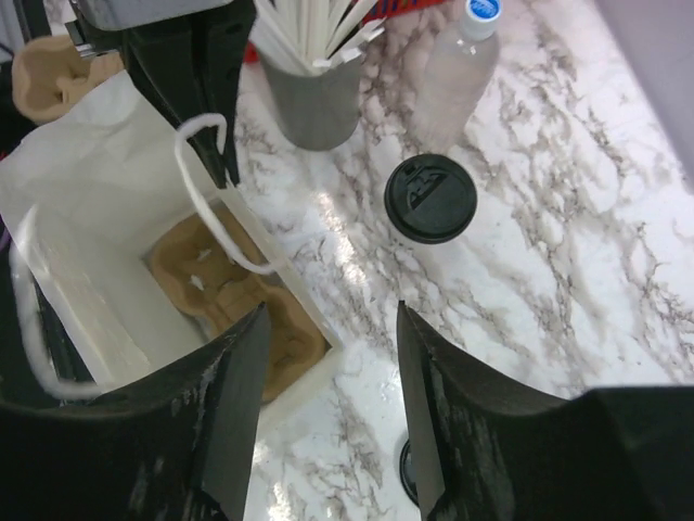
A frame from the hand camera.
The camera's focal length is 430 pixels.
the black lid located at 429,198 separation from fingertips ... 28.3 centimetres
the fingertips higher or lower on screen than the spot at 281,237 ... lower
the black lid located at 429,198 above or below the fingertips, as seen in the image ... above
